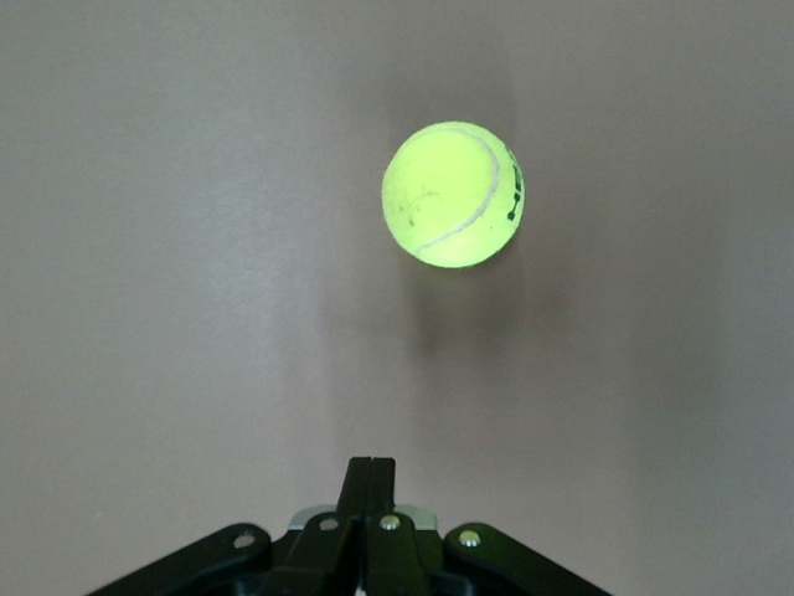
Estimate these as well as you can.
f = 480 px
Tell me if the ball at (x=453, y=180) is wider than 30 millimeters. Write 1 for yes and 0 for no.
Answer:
1
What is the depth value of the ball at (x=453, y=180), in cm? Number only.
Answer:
20.0
